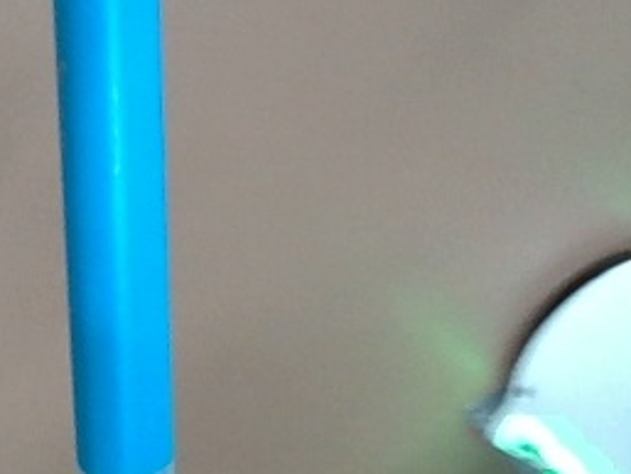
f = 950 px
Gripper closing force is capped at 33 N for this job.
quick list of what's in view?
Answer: blue marker-like stick, pale rounded object with a bright green-tinted patch
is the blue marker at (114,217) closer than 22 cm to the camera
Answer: Yes
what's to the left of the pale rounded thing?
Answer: A bright blue stick-like object, probably a marker, is to its left.
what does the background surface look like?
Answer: It's a plain, smooth grey-brown surface with a faint green glow in places.
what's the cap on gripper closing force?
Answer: 33 N
